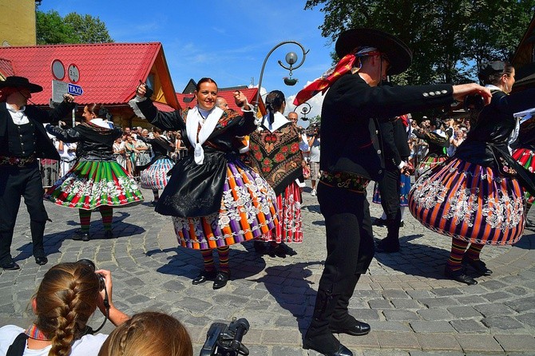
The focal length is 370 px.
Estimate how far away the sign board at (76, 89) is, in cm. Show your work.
Endpoints: (67, 88), (83, 92)
Real size ~ 35.0 cm
Size in the image = sqrt((83 - 67)**2 + (92 - 88)**2) = 16 px
Depth = focal length * real size / size in the image = 370 * 35.0 / 16 = 809.4 cm
